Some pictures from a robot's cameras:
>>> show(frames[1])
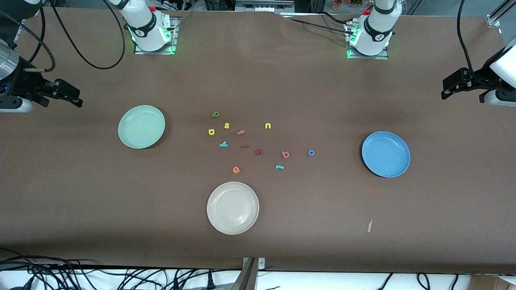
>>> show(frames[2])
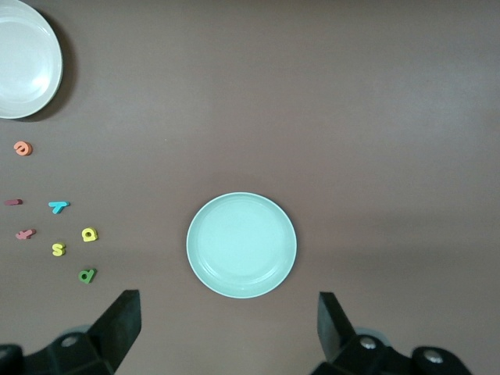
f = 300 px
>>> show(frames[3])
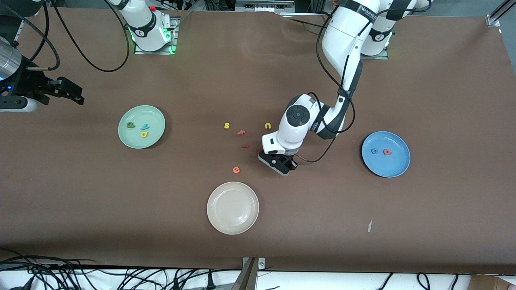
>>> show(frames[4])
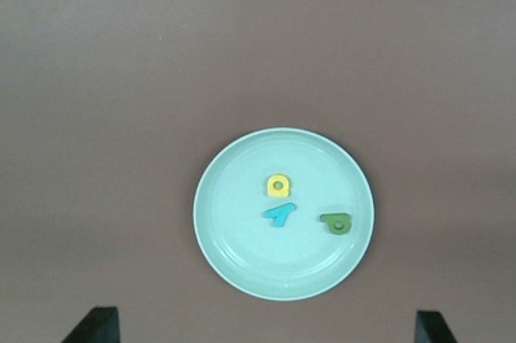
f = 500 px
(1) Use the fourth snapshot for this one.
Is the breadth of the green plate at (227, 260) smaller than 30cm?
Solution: Yes
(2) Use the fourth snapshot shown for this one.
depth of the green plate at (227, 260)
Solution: 57.6cm from the camera.
